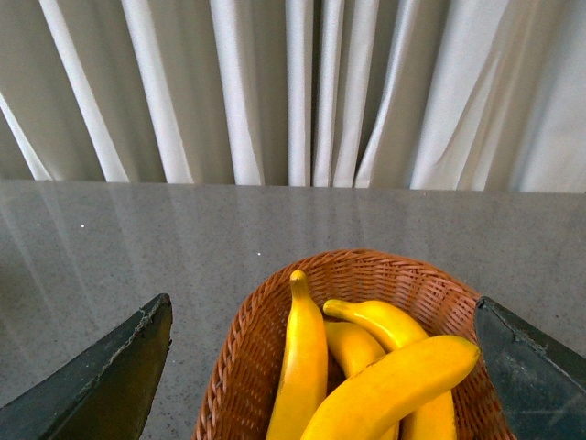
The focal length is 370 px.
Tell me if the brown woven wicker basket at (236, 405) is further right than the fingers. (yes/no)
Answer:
No
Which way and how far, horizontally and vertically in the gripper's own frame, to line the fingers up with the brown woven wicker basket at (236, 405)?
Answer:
5.0 cm to the left / 18.1 cm down
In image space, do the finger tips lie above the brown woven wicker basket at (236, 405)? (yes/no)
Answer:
Yes
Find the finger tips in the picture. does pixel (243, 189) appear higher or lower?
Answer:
Higher
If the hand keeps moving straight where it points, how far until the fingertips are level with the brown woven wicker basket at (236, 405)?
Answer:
8.9 cm
